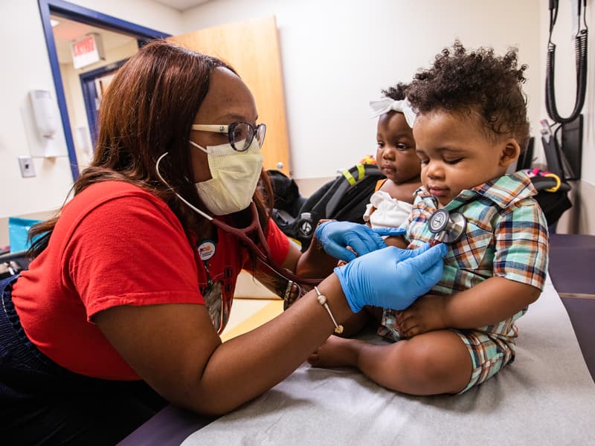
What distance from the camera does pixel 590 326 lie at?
3.13ft

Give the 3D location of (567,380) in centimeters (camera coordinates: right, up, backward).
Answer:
(53, -31, -73)

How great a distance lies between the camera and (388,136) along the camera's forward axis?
4.61ft

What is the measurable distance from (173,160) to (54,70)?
273cm

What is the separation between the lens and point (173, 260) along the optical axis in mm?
672

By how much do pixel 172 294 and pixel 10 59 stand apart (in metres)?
2.89

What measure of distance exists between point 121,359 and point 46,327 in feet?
0.53

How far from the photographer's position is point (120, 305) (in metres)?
0.60

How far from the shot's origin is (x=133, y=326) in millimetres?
607

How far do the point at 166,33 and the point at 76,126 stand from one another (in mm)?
2647

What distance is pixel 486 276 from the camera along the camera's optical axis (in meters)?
0.82

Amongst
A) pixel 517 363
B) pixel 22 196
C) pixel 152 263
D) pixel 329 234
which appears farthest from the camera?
pixel 22 196

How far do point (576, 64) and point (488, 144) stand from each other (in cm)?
137

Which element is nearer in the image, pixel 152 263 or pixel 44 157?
pixel 152 263

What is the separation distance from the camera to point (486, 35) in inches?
114

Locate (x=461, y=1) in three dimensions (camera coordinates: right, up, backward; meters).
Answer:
(1.29, 1.74, -2.93)

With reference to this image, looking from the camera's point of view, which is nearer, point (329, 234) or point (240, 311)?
point (329, 234)

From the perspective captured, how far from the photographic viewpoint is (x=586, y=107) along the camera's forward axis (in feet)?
5.76

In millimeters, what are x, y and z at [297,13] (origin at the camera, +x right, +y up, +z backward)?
(-4, 1994, -3539)

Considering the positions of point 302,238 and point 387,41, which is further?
point 387,41

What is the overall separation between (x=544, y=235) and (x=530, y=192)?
0.31 ft

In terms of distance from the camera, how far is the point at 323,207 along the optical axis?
7.02 feet

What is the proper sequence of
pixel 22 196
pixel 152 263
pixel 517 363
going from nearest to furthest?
1. pixel 152 263
2. pixel 517 363
3. pixel 22 196
